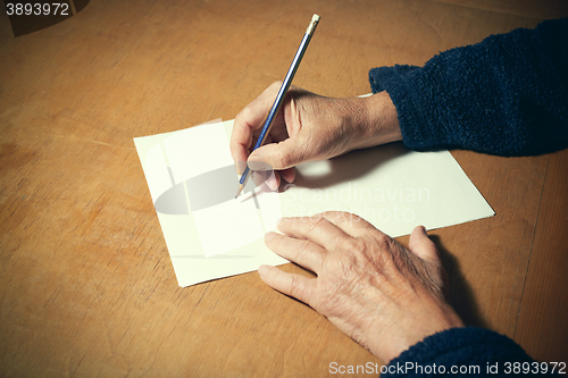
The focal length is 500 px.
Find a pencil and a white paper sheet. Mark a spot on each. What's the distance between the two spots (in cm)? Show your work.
Pencil: pixel (281, 94), depth ≈ 41.0 cm
White paper sheet: pixel (315, 189), depth ≈ 43.2 cm
Gap across the image ≈ 8.2 cm
Depth gap = 43.2 − 41.0 = 2.2 cm
Distance = √(gap across the image² + depth gap²) = √(8.2² + 2.2²) = 8.5 cm
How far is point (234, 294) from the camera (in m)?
0.368
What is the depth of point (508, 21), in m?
0.584
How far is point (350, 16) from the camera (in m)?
0.587
